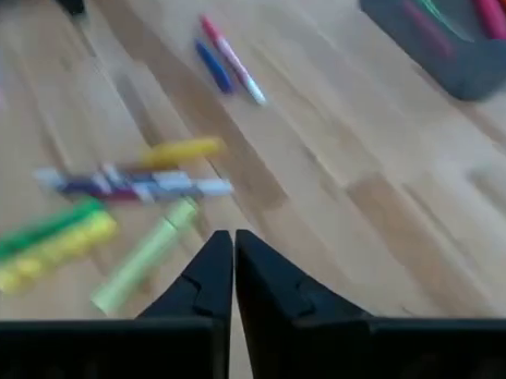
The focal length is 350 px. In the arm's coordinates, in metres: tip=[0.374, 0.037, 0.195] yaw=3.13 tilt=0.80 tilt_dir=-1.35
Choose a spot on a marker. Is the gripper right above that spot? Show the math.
Marker: pixel (215, 68)
Going straight down, the gripper lands at: (272, 303)
Error right in the image: about -0.042 m
Error up in the image: about 0.242 m
Image right, in the arm's axes = (cos(yaw), sin(yaw)) = (cos(3.13), sin(3.13)) = (-1.000, 0.012)
Image up, in the arm's axes = (-sin(yaw), cos(yaw)) = (-0.012, -1.000)
Move = error right * image right + error up * image up = -0.042 * (-1.000, 0.012) + 0.242 * (-0.012, -1.000) = (0.039, -0.243) m
Target = tip + move = (0.374, 0.037) + (0.039, -0.243) = (0.413, -0.206) m
Length of the move = sqrt(0.039^2 + (-0.243)^2) = 0.246 m
Lined up (within 0.02 m)? 0.246 >= 0.02, so no
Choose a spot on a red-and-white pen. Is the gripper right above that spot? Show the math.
Red-and-white pen: pixel (220, 43)
Going straight down, the gripper lands at: (272, 303)
Error right in the image: about -0.035 m
Error up in the image: about 0.274 m
Image right, in the arm's axes = (cos(yaw), sin(yaw)) = (cos(3.13), sin(3.13)) = (-1.000, 0.012)
Image up, in the arm's axes = (-sin(yaw), cos(yaw)) = (-0.012, -1.000)
Move = error right * image right + error up * image up = -0.035 * (-1.000, 0.012) + 0.274 * (-0.012, -1.000) = (0.032, -0.274) m
Target = tip + move = (0.374, 0.037) + (0.032, -0.274) = (0.406, -0.237) m
Length of the move = sqrt(0.032^2 + (-0.274)^2) = 0.276 m
Lined up (within 0.02 m)? 0.276 >= 0.02, so no
